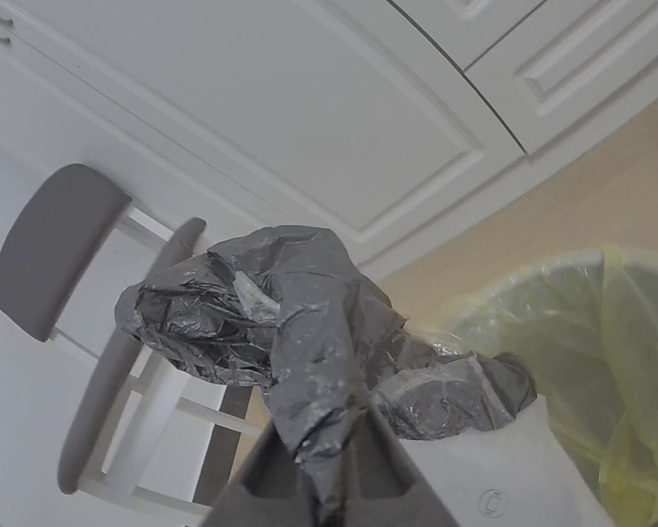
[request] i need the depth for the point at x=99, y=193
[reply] 0.541 metres or so.
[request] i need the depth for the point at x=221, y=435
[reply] 0.858 metres or so.
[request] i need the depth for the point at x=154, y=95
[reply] 0.414 metres or so.
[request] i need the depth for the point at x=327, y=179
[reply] 0.517 metres or so.
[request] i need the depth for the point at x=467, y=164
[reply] 0.451 metres or so.
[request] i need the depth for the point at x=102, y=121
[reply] 0.459 metres or so.
